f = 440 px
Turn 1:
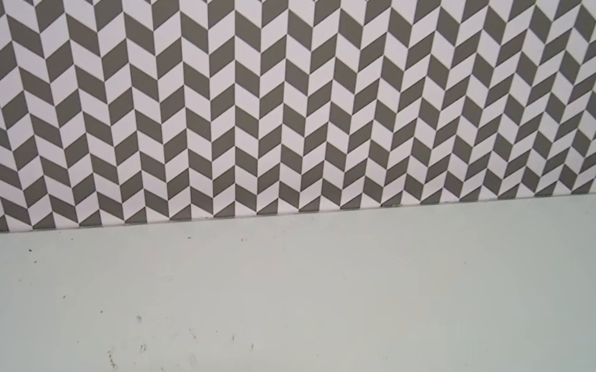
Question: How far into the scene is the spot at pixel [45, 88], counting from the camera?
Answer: 0.388 meters

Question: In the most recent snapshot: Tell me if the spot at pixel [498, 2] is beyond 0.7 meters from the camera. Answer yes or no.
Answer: No

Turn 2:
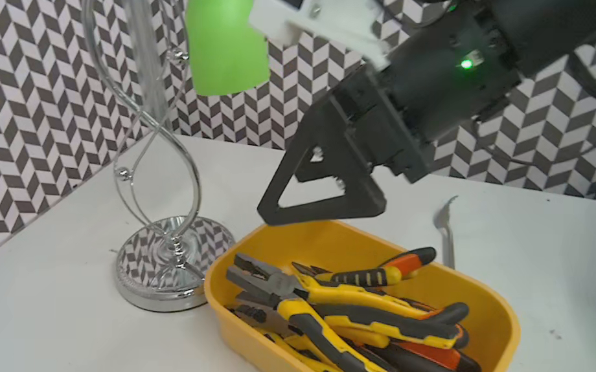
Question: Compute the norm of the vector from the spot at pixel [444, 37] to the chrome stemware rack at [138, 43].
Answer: 0.670 meters

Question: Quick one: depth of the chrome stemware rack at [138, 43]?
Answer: 0.783 meters

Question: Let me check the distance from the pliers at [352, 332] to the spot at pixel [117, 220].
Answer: 0.368 meters

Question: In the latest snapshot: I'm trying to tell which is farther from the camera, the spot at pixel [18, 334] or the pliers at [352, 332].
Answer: The spot at pixel [18, 334]

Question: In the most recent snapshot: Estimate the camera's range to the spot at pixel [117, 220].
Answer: 0.564 meters

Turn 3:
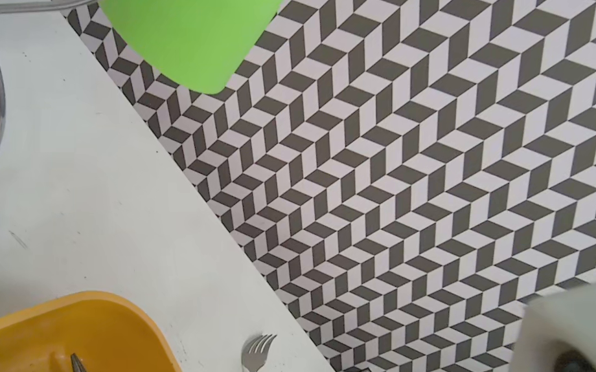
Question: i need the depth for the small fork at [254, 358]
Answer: 0.424 meters

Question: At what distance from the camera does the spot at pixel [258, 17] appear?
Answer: 0.215 meters

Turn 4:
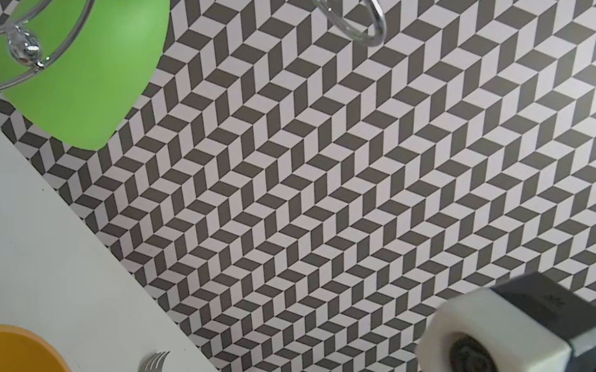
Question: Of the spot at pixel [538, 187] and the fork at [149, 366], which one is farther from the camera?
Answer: The spot at pixel [538, 187]

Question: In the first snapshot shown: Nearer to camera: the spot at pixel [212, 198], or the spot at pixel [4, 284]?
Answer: The spot at pixel [4, 284]

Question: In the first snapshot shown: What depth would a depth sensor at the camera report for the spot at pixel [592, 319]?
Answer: 0.372 meters

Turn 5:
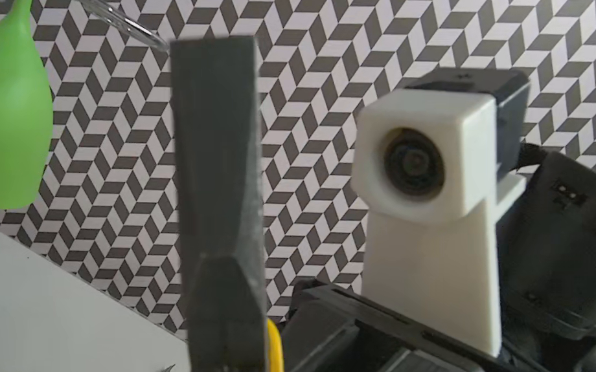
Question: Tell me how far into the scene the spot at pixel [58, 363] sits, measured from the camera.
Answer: 0.412 meters

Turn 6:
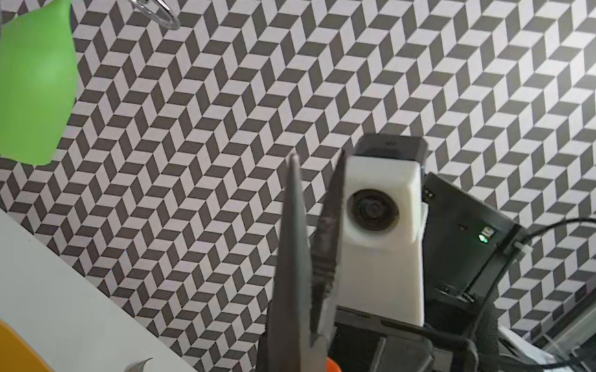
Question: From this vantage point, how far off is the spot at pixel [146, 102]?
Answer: 0.619 meters

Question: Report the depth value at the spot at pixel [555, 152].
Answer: 0.697 meters

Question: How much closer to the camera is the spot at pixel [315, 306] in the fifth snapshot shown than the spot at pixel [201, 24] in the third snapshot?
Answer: 0.042 meters

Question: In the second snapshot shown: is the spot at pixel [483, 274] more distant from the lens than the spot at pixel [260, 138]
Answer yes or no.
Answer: No

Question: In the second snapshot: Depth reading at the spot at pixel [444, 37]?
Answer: 0.246 meters

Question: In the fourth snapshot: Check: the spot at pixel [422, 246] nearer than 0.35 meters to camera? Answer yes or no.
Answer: No

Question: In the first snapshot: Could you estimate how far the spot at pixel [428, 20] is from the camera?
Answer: 0.477 meters

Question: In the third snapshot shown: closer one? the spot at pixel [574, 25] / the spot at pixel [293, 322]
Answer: The spot at pixel [574, 25]

